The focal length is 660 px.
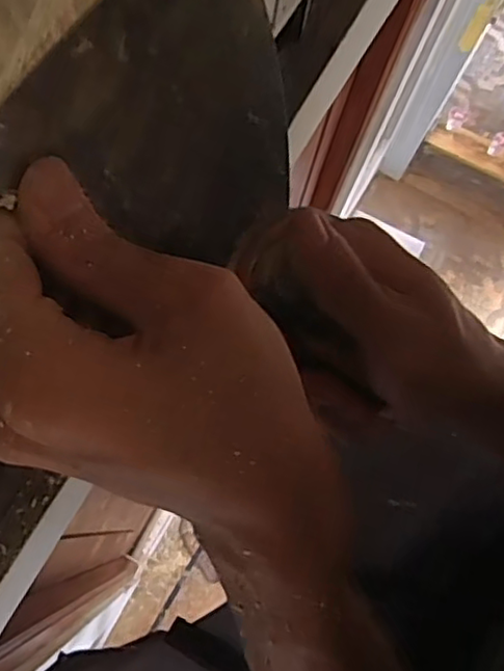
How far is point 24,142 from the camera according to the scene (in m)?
0.16

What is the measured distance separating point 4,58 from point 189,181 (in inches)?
2.59

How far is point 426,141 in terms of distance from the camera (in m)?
2.67

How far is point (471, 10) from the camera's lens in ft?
6.38

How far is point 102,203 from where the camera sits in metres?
0.18

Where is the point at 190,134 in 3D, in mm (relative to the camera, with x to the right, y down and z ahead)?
(-19, -60, 197)

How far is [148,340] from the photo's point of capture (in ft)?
0.52

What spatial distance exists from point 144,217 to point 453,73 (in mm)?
2439

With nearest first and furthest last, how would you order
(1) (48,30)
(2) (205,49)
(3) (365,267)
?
(1) (48,30) → (2) (205,49) → (3) (365,267)

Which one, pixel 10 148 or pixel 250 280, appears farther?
pixel 250 280

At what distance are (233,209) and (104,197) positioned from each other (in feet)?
0.15

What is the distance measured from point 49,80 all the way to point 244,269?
0.283 ft

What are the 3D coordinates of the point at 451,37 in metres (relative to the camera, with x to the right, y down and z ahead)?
(0.610, -0.921, 2.091)

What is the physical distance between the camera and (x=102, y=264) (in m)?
0.17

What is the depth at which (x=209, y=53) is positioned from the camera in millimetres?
188

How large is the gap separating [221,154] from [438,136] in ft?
8.50

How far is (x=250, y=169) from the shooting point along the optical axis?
21.4 centimetres

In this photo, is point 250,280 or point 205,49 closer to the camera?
point 205,49

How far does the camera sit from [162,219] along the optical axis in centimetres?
20.0

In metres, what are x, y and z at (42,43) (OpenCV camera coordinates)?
(-0.051, -0.071, 0.159)

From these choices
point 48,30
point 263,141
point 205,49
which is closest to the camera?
point 48,30

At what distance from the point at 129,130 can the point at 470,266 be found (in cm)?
283.1
